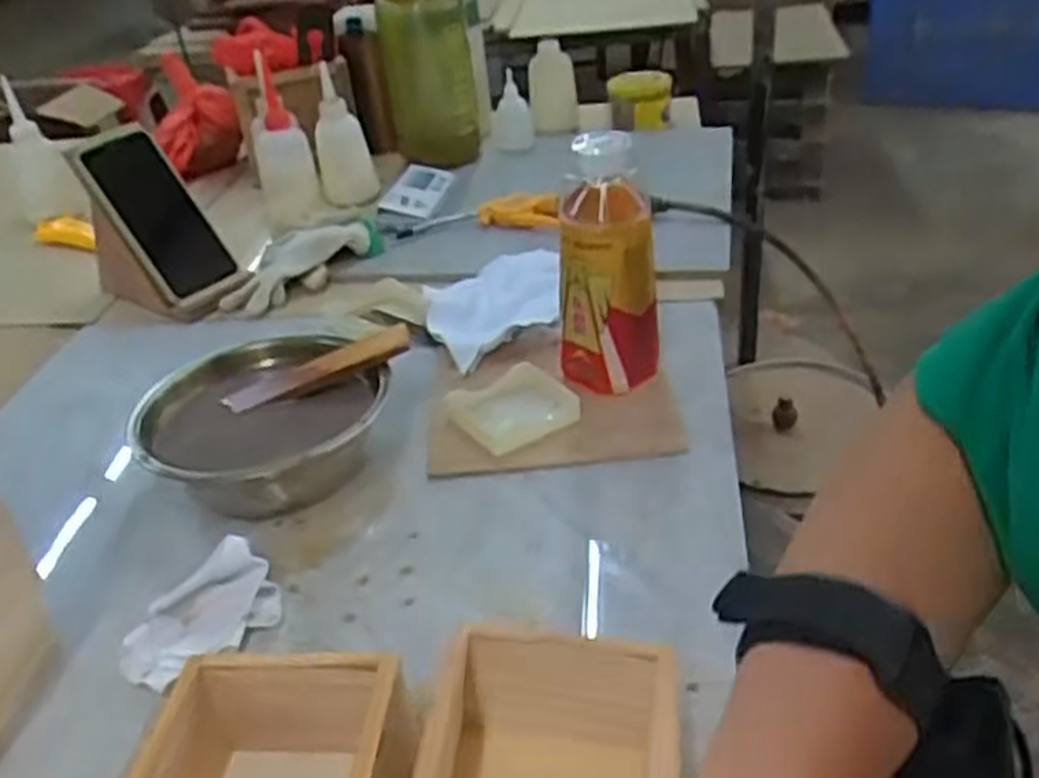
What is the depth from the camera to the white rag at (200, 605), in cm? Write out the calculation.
Opposite edges: (130, 682), (265, 559)
Actual span across the view ≈ 10.4 cm
Span in pixels = √((265 − 130)² + (682 − 559)²) = 183 px
Focal length ≈ 960 px
Depth = focal length × actual span ÷ span in pixels = 960 × 10.4 ÷ 183 = 54.6 cm
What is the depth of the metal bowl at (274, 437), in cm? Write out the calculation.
Opposite edges: (136, 460), (392, 374)
Actual span across the view ≈ 19.0 cm
Span in pixels = √((392 − 136)² + (460 − 374)²) = 270 px
Depth = focal length × actual span ÷ span in pixels = 960 × 19.0 ÷ 270 = 67.6 cm
